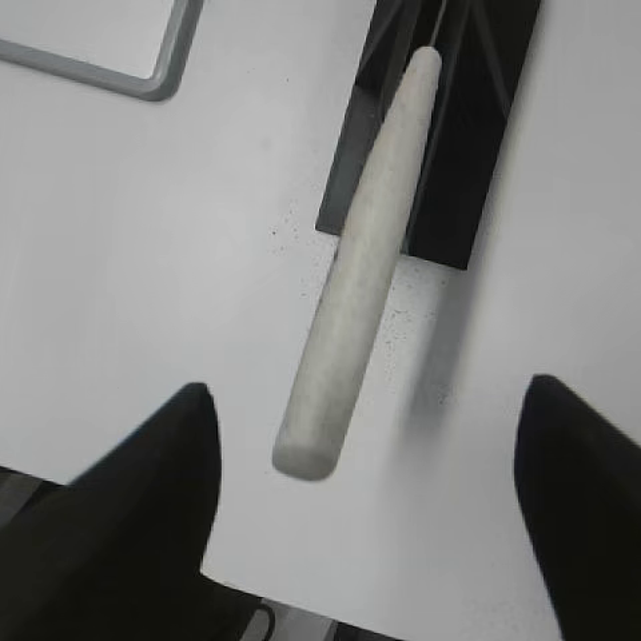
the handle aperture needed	1.6 cm
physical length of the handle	12.2 cm
